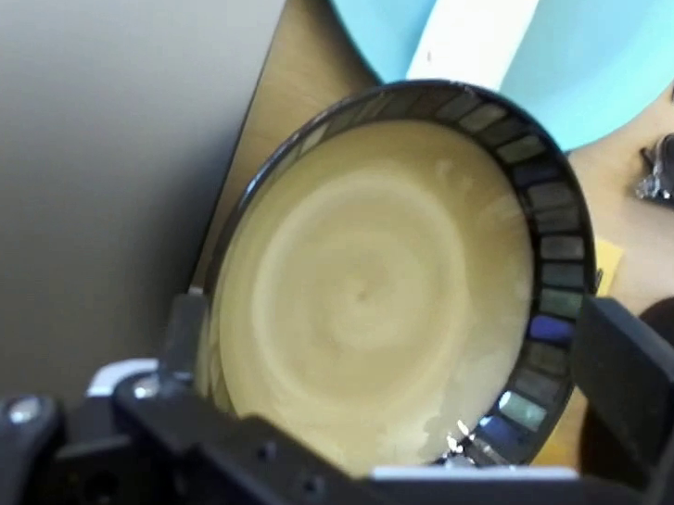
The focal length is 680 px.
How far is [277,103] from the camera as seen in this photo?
31.0cm

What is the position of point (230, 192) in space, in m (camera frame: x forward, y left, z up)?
(0.305, 0.049, 0.027)

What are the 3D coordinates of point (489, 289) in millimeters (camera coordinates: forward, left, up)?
(363, -78, -19)

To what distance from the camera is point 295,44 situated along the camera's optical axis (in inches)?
12.14

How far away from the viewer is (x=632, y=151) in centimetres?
42.4

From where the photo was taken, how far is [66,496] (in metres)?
0.107

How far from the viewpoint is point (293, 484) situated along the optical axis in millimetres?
85

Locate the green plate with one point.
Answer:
(638, 28)

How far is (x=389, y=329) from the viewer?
0.348 meters

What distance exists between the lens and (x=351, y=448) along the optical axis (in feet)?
1.137

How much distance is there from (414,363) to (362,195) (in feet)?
0.311

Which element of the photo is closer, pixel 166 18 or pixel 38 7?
pixel 38 7

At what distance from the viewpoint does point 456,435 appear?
14.36 inches

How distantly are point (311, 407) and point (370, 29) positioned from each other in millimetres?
182

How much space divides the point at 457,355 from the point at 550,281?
60mm

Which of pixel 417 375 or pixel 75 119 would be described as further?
pixel 417 375

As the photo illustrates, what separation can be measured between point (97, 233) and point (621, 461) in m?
0.334

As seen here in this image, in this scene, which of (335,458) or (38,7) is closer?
(38,7)
